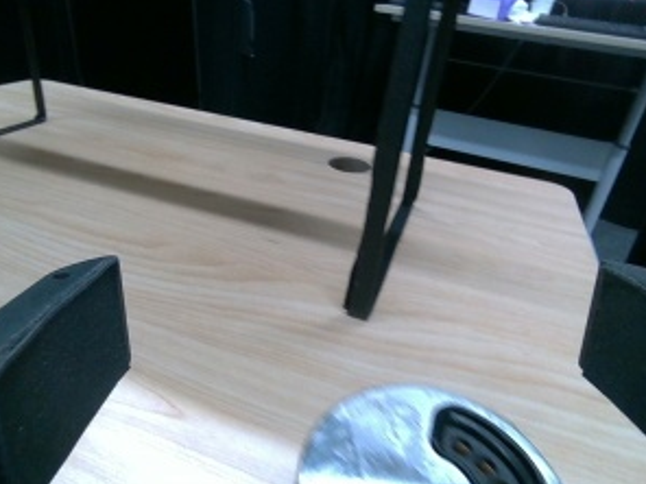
- Is point column 180, row 380 nearer to the camera than point column 378, row 31, or the other way round?
- point column 180, row 380
- What is the distance between point column 496, row 458 and point column 180, row 380, measured point to point? Use cm. Round it.
- around 18 cm
- Depth comparison between point column 254, row 243 and point column 542, row 5: which is farther?
- point column 542, row 5
- i need the depth for point column 496, row 458
Use cm. Round it.
- around 11 cm
- Where along the depth axis is point column 46, row 349, counting from the camera? Use cm. Round it.
- around 6 cm
- From the camera, how far is point column 616, row 288? Use cm. Round it.
- around 8 cm
